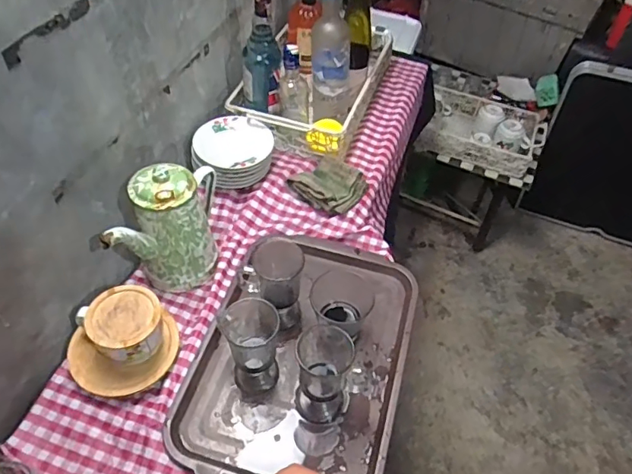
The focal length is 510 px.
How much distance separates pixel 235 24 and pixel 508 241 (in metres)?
1.395

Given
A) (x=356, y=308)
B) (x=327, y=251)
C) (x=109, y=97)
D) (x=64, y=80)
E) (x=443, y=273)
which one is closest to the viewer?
(x=64, y=80)

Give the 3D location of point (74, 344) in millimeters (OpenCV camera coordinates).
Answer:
(-362, 161, 770)

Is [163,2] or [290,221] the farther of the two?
[290,221]

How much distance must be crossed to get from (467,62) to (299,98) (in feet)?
3.742

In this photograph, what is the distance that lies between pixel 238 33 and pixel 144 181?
472 millimetres

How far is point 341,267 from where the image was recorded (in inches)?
35.80

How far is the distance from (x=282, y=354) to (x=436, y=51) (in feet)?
5.219

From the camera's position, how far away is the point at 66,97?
2.174ft

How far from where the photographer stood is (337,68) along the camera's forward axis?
100.7cm

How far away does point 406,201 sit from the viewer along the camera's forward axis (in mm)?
1983

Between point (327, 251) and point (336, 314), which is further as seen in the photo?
point (327, 251)

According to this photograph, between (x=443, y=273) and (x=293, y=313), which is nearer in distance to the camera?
(x=293, y=313)

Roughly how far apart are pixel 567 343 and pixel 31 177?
5.442ft

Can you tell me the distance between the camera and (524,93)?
1.740 meters

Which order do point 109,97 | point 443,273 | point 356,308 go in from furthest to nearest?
1. point 443,273
2. point 356,308
3. point 109,97

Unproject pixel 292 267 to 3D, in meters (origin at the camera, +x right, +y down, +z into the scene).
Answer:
(-0.035, 0.045, 0.769)

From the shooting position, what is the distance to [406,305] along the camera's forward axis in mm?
881

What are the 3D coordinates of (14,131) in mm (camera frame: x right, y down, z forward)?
(-350, -123, 597)

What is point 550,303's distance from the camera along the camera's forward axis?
179.6cm

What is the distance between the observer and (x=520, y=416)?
5.028 feet

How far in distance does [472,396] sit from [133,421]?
114.8 centimetres

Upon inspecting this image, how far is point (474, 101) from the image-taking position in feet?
5.607
